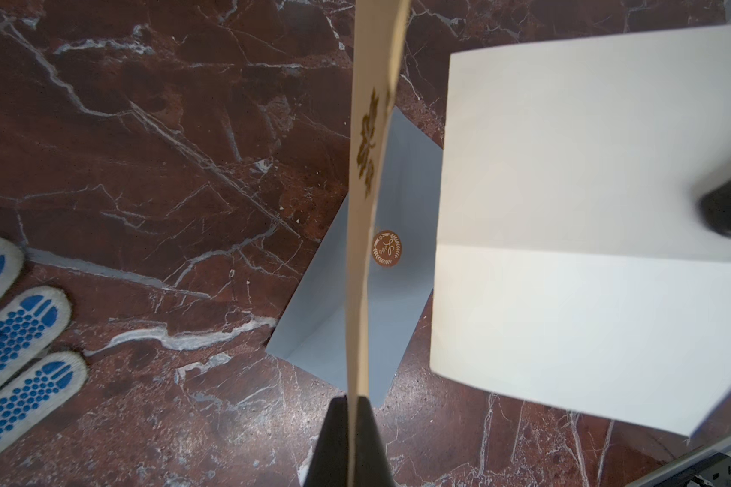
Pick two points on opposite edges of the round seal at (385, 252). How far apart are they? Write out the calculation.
Physical size ~ 2.9 cm
Endpoints: (383, 266), (390, 231)
Size in pixels = sqrt((390 - 383)**2 + (266 - 231)**2) = 36 px
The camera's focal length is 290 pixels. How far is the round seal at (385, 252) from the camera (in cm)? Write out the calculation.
Depth = focal length * physical size / size in pixels = 290 * 2.9 / 36 = 23.4 cm
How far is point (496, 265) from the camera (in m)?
0.129
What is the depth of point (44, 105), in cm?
18.0
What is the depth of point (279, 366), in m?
0.219
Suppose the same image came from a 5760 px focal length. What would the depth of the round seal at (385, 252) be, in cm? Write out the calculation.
Depth = focal length * physical size / size in pixels = 5760 * 2.9 / 36 = 464.0 cm
